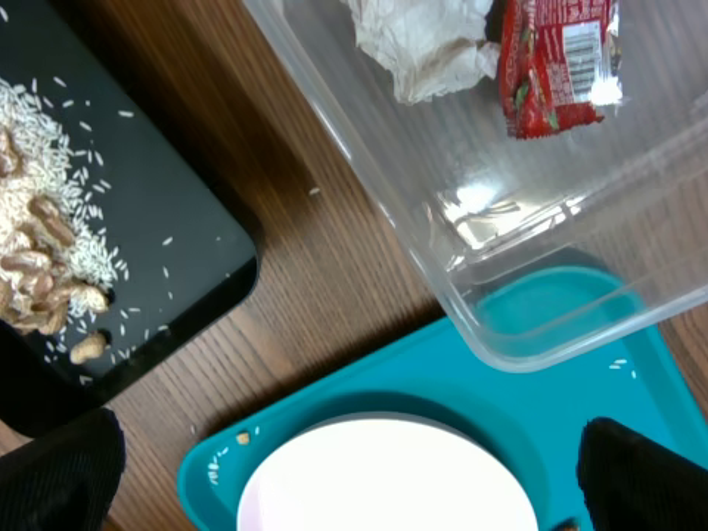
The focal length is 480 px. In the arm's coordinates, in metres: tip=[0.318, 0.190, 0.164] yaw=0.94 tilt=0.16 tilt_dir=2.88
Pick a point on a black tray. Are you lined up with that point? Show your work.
Black tray: at (160, 205)
Spot straight below the gripper: (369, 230)
Error right in the picture: about -0.114 m
Error up in the picture: about 0.012 m
Picture right, in the arm's axes = (cos(yaw), sin(yaw)) = (cos(0.94), sin(0.94)) = (0.590, 0.808)
Picture up, in the arm's axes = (-sin(yaw), cos(yaw)) = (-0.808, 0.590)
Move = error right * picture right + error up * picture up = -0.114 * (0.590, 0.808) + 0.012 * (-0.808, 0.590) = (-0.077, -0.085) m
Goal = tip + move = (0.318, 0.190) + (-0.077, -0.085) = (0.241, 0.105) m
Distance to move = sqrt((-0.077)^2 + (-0.085)^2) = 0.115 m
Lined up (within 0.02 m)? 0.115 >= 0.02, so no
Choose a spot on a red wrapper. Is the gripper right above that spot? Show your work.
Red wrapper: at (559, 61)
Spot straight below the gripper: (369, 230)
Error right in the picture: about 0.080 m
Error up in the picture: about 0.083 m
Picture right, in the arm's axes = (cos(yaw), sin(yaw)) = (cos(0.94), sin(0.94)) = (0.590, 0.808)
Picture up, in the arm's axes = (-sin(yaw), cos(yaw)) = (-0.808, 0.590)
Move = error right * picture right + error up * picture up = 0.080 * (0.590, 0.808) + 0.083 * (-0.808, 0.590) = (-0.020, 0.114) m
Goal = tip + move = (0.318, 0.190) + (-0.020, 0.114) = (0.298, 0.304) m
Distance to move = sqrt((-0.020)^2 + 0.114^2) = 0.116 m
Lined up (within 0.02 m)? 0.116 >= 0.02, so no
